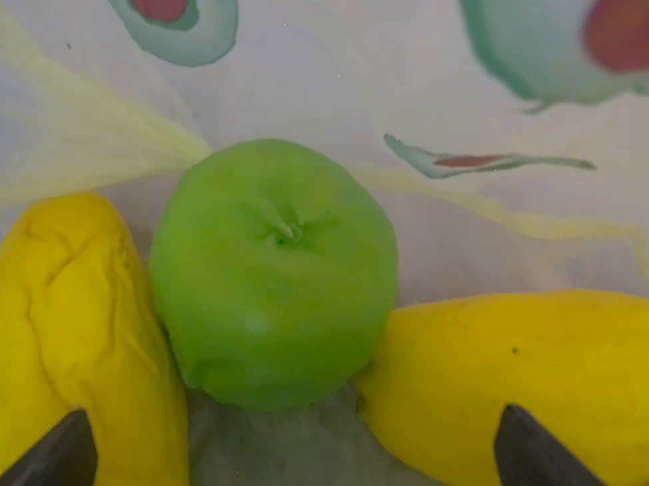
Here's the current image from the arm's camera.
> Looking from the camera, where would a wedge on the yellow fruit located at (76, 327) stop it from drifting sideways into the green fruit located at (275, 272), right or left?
right
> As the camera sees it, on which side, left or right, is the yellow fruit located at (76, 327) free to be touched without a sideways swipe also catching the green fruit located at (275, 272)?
left
